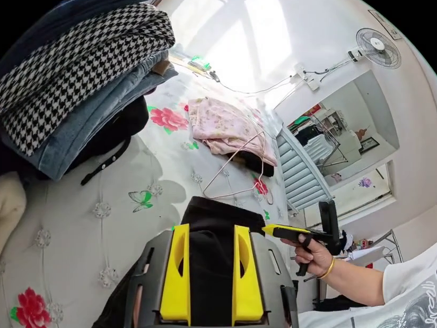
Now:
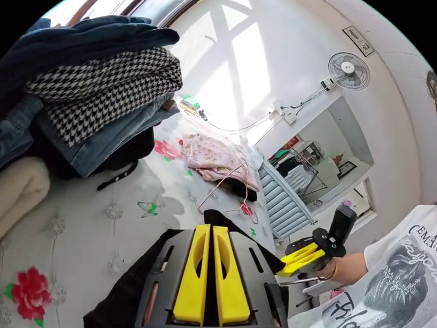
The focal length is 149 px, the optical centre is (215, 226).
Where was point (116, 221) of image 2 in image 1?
[103, 221]
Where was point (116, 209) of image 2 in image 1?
[104, 205]
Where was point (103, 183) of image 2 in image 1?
[87, 175]
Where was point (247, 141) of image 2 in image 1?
[265, 105]
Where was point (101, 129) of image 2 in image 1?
[64, 120]
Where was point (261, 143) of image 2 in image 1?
[281, 107]
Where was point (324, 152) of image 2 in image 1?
[347, 123]
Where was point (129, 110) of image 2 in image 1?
[99, 85]
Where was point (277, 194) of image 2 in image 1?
[295, 164]
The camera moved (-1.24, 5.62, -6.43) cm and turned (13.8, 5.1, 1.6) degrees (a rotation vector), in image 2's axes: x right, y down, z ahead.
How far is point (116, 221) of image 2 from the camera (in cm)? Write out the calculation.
Match in image 1: (103, 221)
Lens distortion: too large to triangulate
Depth ≈ 25.4 cm
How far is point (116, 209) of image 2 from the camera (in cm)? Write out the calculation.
Match in image 1: (104, 205)
Lens distortion: too large to triangulate
Depth ≈ 26.7 cm
